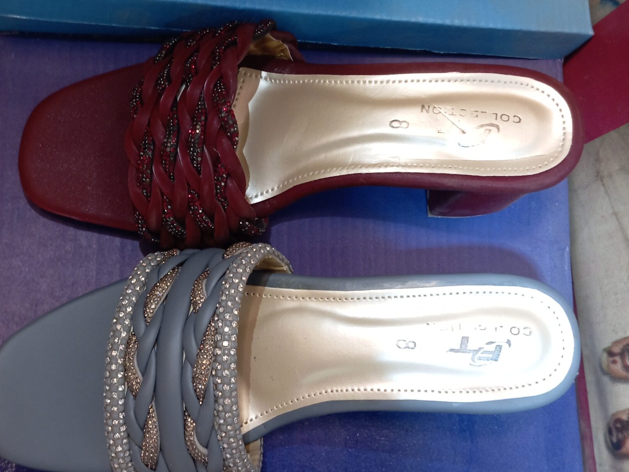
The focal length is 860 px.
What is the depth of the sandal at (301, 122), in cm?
39.1
